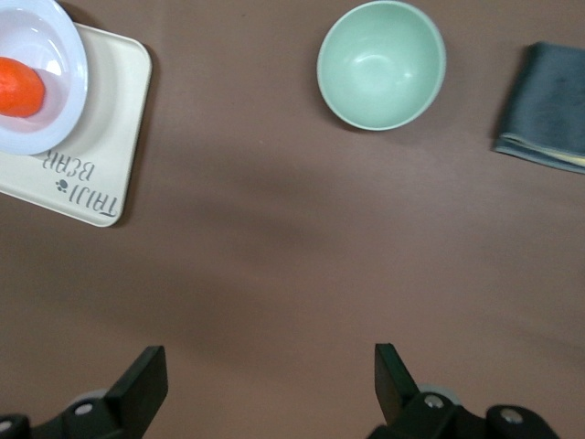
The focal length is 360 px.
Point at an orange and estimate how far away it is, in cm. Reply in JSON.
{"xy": [21, 84], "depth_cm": 46.2}
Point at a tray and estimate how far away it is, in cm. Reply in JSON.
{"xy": [78, 178], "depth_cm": 52.0}
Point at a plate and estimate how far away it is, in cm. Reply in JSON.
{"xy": [39, 36], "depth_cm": 48.8}
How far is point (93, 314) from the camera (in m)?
0.55
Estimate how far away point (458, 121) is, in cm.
42.7
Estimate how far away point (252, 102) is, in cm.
46.4
